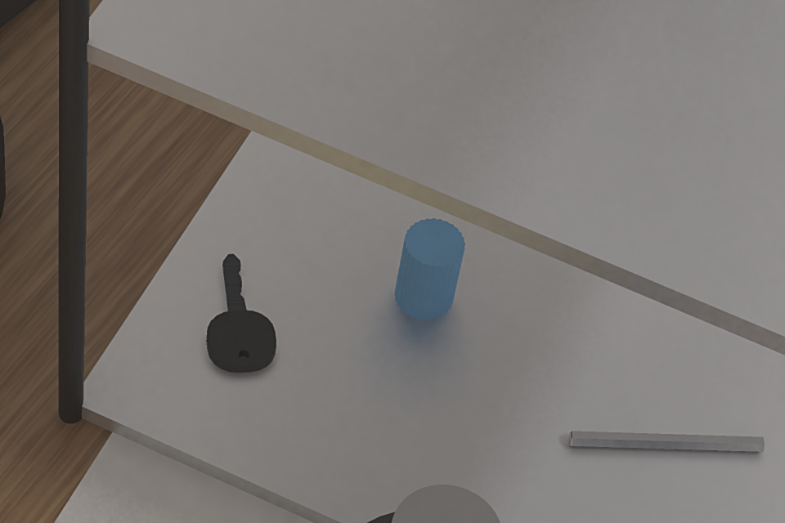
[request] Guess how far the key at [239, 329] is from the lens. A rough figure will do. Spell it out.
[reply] eighty-one centimetres
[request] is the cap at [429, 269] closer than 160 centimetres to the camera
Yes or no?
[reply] yes
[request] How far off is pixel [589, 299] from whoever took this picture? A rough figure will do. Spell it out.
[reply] eighty-three centimetres
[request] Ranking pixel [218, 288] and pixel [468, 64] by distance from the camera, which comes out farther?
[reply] pixel [218, 288]
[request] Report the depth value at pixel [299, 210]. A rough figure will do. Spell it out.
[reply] eighty-four centimetres
